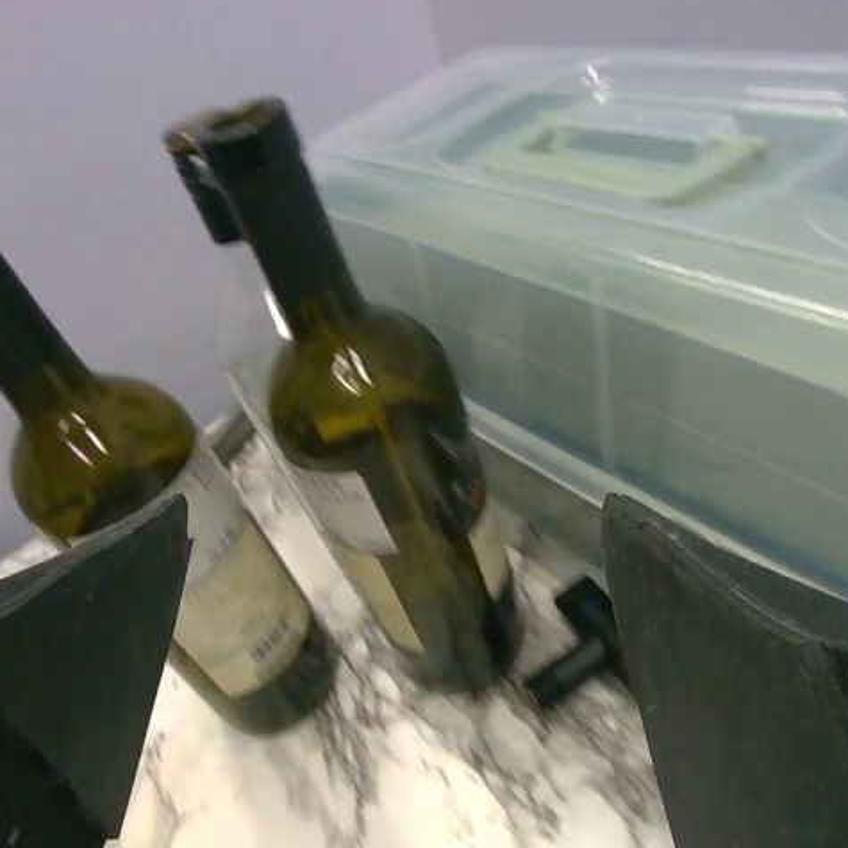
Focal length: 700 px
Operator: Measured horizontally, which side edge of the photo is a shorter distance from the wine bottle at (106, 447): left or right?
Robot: Left
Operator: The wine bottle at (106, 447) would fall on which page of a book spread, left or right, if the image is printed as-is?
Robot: Left
